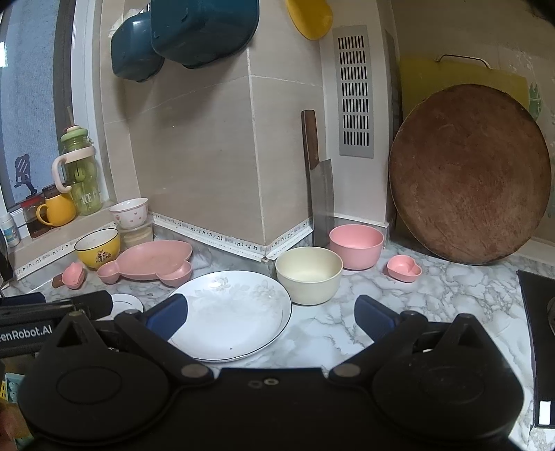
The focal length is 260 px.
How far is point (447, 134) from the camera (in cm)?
36.8
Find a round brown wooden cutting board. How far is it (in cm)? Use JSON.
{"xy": [471, 169], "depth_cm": 36.9}
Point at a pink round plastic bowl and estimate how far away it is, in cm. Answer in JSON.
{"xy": [357, 252], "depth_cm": 45.5}
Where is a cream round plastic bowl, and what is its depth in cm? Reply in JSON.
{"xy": [309, 273], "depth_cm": 47.0}
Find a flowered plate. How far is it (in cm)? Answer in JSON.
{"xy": [238, 312], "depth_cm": 40.0}
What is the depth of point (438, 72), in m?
0.394
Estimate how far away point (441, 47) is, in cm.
37.3
